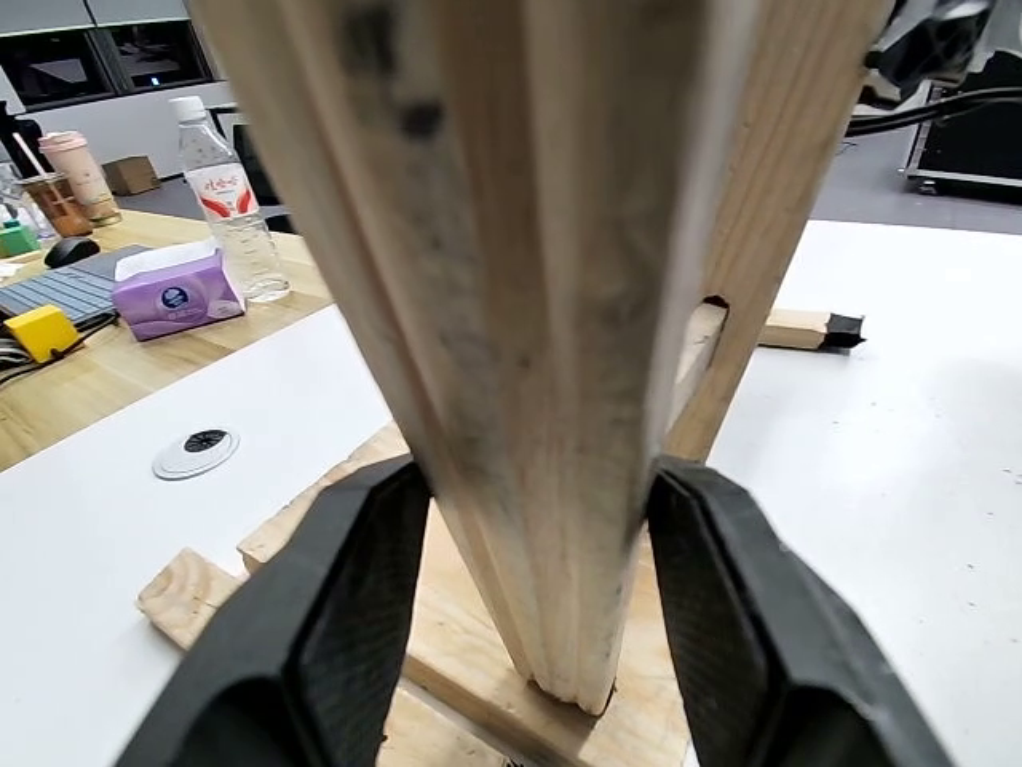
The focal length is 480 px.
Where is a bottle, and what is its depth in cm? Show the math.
Pixel: (214, 174)
Edges: (203, 208), (249, 187)
Size in the image = √((249 - 203)² + (208 - 187)²) = 51 px
Actual size ≈ 5.5 cm
Depth = focal length × actual size / size in the image = 480 × 5.5 / 51 = 51.8 cm
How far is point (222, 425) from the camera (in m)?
0.349
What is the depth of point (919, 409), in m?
0.322
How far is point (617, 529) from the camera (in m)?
0.081
